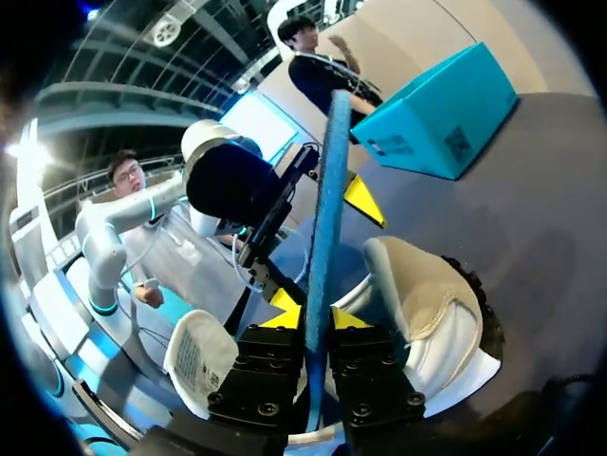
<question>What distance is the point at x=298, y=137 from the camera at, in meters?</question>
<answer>Maybe 1.759 m.</answer>
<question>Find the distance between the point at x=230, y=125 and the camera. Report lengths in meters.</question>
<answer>Looks like 1.492 m.</answer>
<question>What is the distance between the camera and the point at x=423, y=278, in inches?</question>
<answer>Depth: 2.8 in.</answer>
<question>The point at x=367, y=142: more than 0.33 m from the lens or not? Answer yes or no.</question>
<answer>Yes</answer>
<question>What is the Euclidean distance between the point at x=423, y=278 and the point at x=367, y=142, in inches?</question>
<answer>Roughly 19.4 in in a straight line.</answer>
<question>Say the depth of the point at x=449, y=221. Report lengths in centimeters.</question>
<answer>I'd estimate 20.7 cm.</answer>
